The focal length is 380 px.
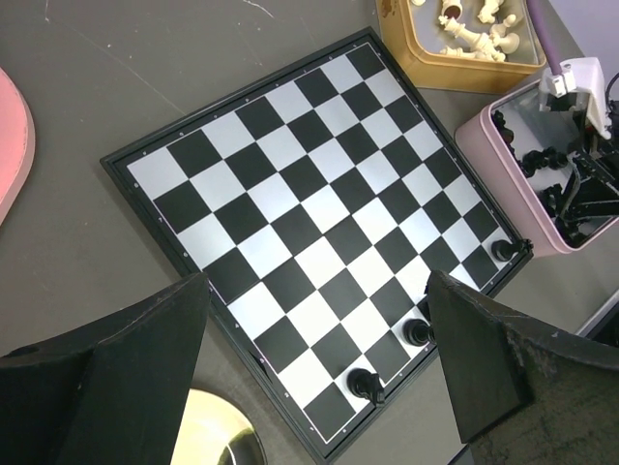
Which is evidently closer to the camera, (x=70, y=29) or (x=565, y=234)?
(x=70, y=29)

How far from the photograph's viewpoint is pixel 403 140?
401 millimetres

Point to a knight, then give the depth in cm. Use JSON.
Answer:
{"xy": [366, 385], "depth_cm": 31.2}

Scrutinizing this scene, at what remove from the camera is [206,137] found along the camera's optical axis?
13.34 inches

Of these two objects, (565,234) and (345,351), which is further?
(565,234)

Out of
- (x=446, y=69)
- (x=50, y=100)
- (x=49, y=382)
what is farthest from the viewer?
(x=446, y=69)

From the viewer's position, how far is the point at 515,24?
47.9 cm

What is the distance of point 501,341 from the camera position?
0.287 ft

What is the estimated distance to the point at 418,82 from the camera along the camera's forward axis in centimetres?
43.9

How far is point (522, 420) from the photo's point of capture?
0.08 metres

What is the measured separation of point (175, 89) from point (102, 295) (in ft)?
0.66

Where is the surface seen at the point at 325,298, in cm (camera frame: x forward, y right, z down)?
(33.9, 1.0, 5.9)

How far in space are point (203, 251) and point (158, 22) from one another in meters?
0.24

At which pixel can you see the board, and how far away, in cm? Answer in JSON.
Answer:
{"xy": [300, 203], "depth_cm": 35.1}

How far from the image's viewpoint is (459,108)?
0.46 meters

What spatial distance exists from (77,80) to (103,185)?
0.331 feet

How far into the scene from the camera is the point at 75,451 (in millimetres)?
73

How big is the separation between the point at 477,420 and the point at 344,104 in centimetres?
34.1

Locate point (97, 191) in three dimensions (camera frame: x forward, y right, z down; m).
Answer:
(0.320, -0.185, -0.036)
